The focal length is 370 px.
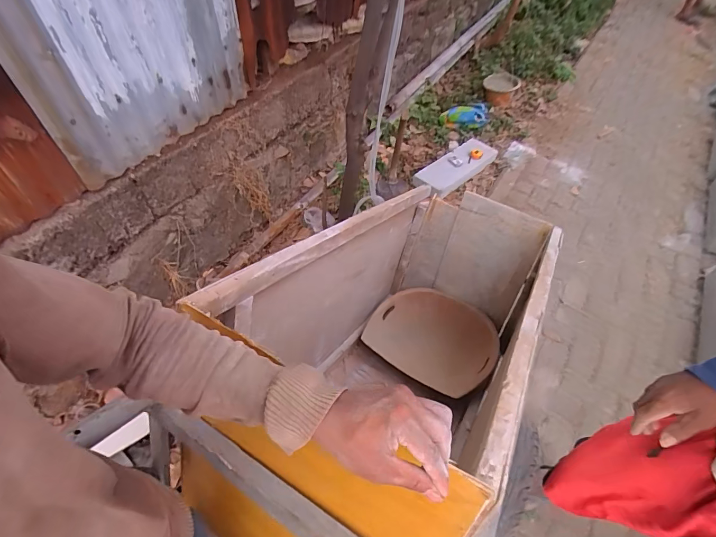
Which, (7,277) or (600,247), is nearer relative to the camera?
(7,277)

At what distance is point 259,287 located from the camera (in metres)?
0.661

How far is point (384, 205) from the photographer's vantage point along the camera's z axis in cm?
104.1

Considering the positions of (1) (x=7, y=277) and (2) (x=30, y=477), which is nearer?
(2) (x=30, y=477)

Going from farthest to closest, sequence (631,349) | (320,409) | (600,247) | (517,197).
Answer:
(517,197) > (600,247) > (631,349) > (320,409)

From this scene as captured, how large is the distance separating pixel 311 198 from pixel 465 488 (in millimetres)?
1624

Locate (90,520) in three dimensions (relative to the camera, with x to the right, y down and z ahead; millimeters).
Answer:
(-199, 188, 278)

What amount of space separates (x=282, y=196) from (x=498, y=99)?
1.565 m

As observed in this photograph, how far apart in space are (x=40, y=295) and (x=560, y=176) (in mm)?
2284

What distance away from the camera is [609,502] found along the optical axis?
0.806 m

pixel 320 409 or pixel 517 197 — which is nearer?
pixel 320 409

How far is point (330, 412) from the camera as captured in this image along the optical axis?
34.6 centimetres

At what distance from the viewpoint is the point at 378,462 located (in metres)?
0.328

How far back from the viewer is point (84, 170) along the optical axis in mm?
1081

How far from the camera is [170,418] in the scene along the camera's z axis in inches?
23.03

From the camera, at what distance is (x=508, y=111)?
2.454 m

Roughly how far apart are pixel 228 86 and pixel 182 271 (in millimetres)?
714

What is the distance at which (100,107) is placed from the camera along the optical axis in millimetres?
1047

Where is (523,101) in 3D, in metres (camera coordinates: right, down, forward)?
(1.071, -1.085, 2.417)

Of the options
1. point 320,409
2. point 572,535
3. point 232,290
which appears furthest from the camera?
point 572,535

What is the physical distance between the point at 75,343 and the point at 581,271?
1.890 m

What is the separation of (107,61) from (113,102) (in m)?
0.104

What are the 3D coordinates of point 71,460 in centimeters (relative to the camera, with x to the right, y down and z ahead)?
(-22.6, 15.2, 29.4)
